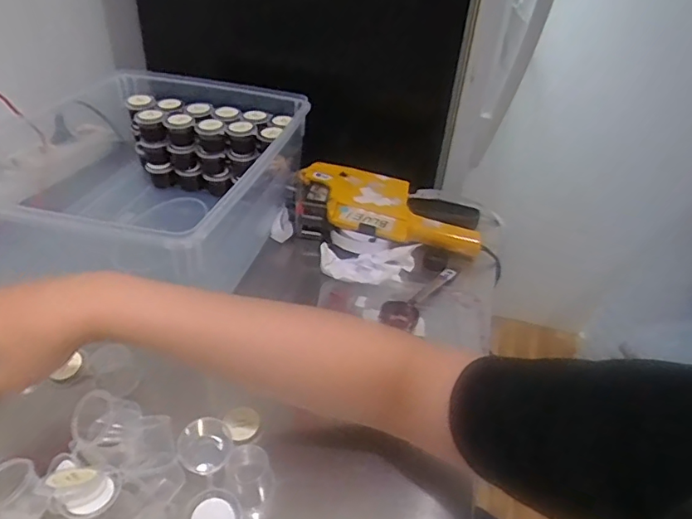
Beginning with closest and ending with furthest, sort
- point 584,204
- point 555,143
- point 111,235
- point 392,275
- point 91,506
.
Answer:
1. point 91,506
2. point 111,235
3. point 392,275
4. point 555,143
5. point 584,204

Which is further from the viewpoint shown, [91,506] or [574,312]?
[574,312]

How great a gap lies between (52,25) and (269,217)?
0.49 metres

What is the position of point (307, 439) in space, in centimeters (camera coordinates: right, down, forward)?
(-3.2, 14.8, 42.4)

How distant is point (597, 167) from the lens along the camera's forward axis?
1159 mm

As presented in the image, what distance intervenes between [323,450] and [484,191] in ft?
3.47

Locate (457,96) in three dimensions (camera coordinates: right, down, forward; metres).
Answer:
(0.153, -0.223, 0.709)

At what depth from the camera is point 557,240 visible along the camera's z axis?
1443mm

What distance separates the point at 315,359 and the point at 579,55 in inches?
24.81

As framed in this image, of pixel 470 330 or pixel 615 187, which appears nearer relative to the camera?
pixel 470 330

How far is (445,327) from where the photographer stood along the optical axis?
51.9 centimetres

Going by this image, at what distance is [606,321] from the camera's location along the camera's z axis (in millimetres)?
1226

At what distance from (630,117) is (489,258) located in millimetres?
545

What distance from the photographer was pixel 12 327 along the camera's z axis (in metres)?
0.31

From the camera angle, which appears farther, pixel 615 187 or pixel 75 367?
pixel 615 187

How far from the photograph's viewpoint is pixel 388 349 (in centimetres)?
36.6

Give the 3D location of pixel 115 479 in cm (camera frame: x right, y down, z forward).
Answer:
(-15.8, 15.1, 35.5)

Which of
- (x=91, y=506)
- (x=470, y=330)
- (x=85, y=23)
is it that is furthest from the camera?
(x=85, y=23)

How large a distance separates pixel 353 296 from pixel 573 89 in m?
0.61

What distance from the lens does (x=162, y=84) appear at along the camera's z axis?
2.279 ft

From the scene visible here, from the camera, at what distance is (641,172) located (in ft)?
3.87

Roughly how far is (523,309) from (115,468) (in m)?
1.49

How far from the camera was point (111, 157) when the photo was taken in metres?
0.74
